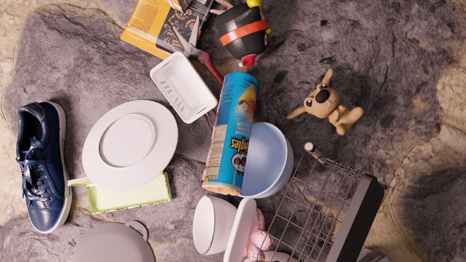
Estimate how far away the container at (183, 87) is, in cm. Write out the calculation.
Endpoints: (163, 60), (203, 115)
Physical size ~ 13.6 cm
Size in pixels = sqrt((203 - 163)**2 + (115 - 60)**2) = 68 px
Focal length ~ 330 px
Depth = focal length * physical size / size in pixels = 330 * 13.6 / 68 = 66.0 cm
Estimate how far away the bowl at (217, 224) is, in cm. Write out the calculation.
Endpoints: (209, 195), (209, 255)
Physical size ~ 12.0 cm
Size in pixels = 255 - 195 = 60 px
Depth = focal length * physical size / size in pixels = 330 * 12.0 / 60 = 66.0 cm
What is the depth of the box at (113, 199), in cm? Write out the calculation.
Endpoints: (68, 181), (171, 199)
Physical size ~ 22.5 cm
Size in pixels = sqrt((171 - 68)**2 + (199 - 181)**2) = 105 px
Depth = focal length * physical size / size in pixels = 330 * 22.5 / 105 = 70.7 cm
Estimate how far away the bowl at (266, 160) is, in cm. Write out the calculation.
Endpoints: (270, 123), (257, 198)
Physical size ~ 14.8 cm
Size in pixels = sqrt((270 - 257)**2 + (198 - 123)**2) = 76 px
Depth = focal length * physical size / size in pixels = 330 * 14.8 / 76 = 64.3 cm
